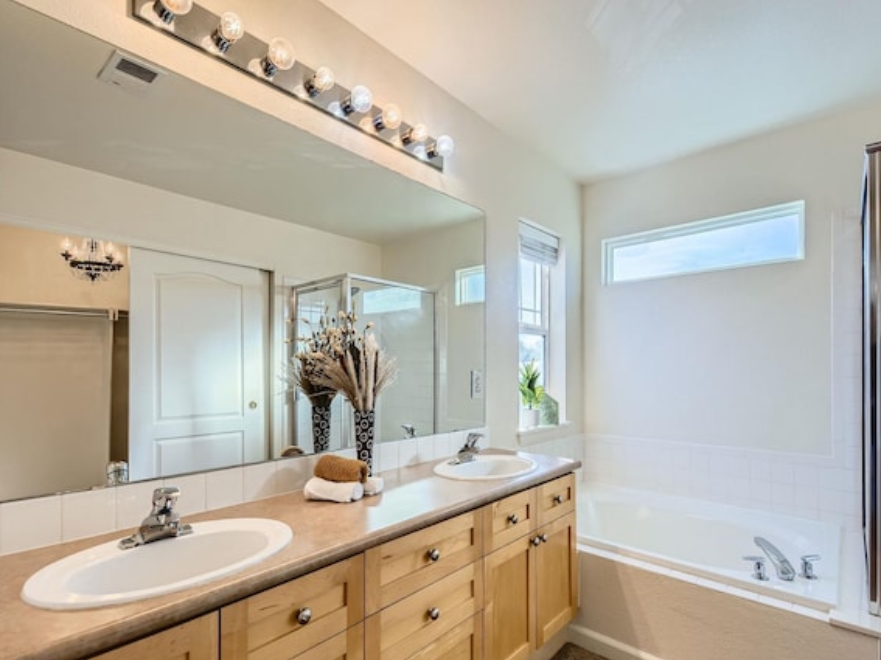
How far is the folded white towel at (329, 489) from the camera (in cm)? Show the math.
Edges: (303, 487), (363, 494)
Physical size: about 18.5 cm
Apparent size = sqrt((363 - 303)^2 + (494 - 487)^2) = 60 px
Focal length: about 480 px
Distance = focal length * physical size / apparent size = 480 * 18.5 / 60 = 148.0 cm
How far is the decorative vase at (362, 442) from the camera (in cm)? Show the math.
Edges: (369, 410), (369, 475)
Physical size: about 23.8 cm
Apparent size = 475 - 410 = 65 px
Distance = focal length * physical size / apparent size = 480 * 23.8 / 65 = 175.8 cm
